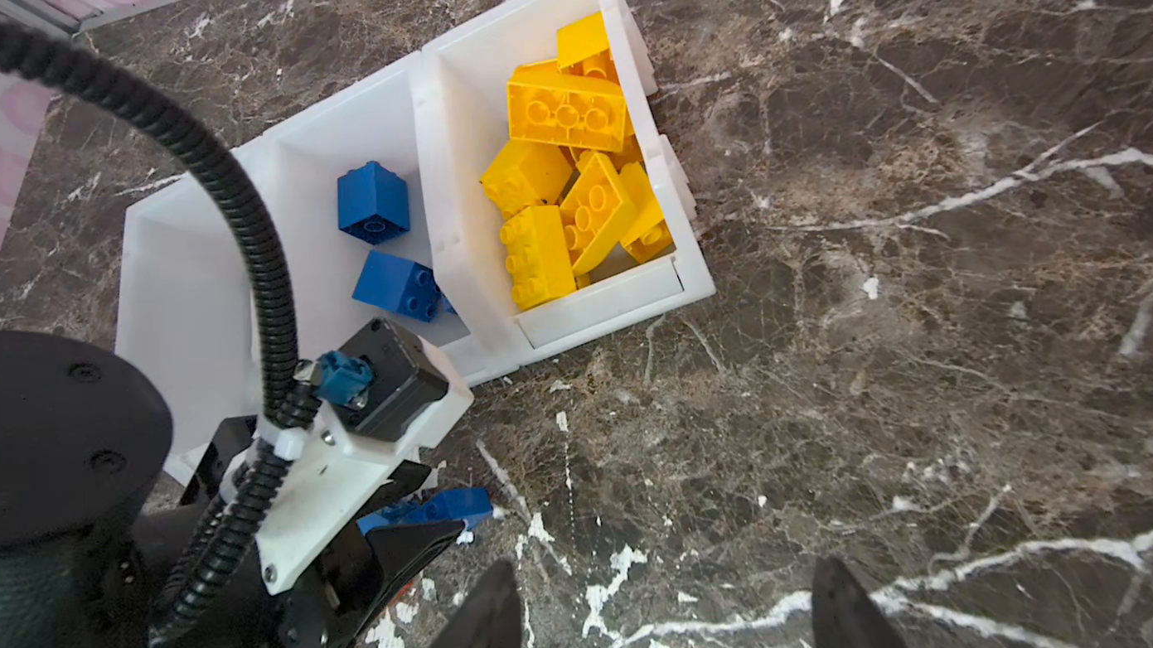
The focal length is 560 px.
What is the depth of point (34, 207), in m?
0.557
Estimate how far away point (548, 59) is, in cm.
34.6
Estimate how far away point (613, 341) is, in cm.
33.4
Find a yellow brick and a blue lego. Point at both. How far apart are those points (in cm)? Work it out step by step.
Yellow brick: pixel (530, 235), depth ≈ 30.0 cm
Blue lego: pixel (375, 207), depth ≈ 36.8 cm
Gap across the image ≈ 11.9 cm
Depth gap = 36.8 − 30.0 = 6.8 cm
Distance = √(gap across the image² + depth gap²) = √(11.9² + 6.8²) = 13.7 cm
